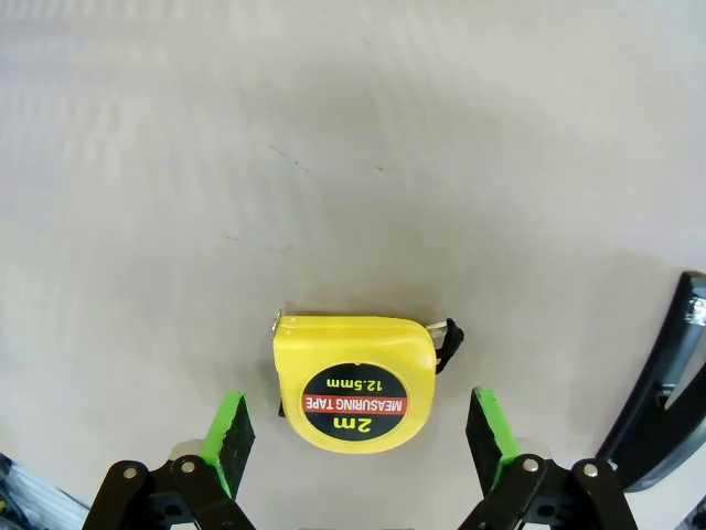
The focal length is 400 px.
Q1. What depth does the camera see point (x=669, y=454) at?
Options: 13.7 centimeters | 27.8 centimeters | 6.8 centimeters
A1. 13.7 centimeters

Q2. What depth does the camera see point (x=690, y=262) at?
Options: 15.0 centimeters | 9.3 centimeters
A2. 15.0 centimeters

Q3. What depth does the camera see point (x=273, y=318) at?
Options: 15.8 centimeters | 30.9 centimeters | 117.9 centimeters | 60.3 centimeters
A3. 15.8 centimeters

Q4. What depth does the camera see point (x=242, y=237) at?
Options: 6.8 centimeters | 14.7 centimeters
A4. 14.7 centimeters

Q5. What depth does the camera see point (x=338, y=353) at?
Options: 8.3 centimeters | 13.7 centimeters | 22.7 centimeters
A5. 13.7 centimeters

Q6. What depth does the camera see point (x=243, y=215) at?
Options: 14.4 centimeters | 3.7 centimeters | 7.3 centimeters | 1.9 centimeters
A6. 14.4 centimeters

